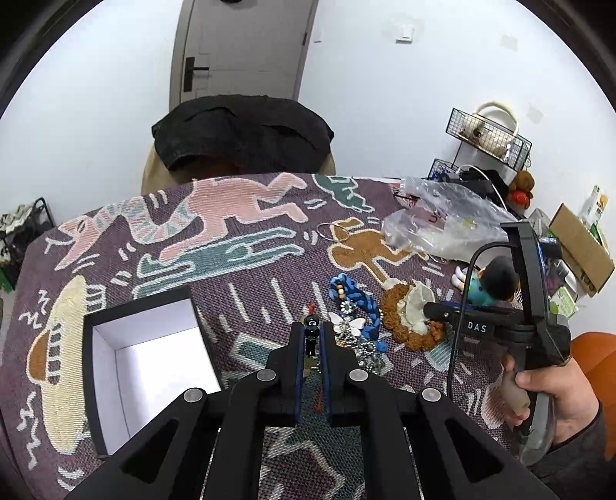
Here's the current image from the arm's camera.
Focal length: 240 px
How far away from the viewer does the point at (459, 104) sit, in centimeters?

Close to 58.6 cm.

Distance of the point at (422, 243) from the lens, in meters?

0.316 m from the camera.

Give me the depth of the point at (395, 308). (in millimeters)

About 245 mm from the camera.

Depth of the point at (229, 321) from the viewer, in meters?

About 0.220 m from the camera.

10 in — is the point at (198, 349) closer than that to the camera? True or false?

True.

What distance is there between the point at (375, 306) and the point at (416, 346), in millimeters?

It comes to 62 mm.

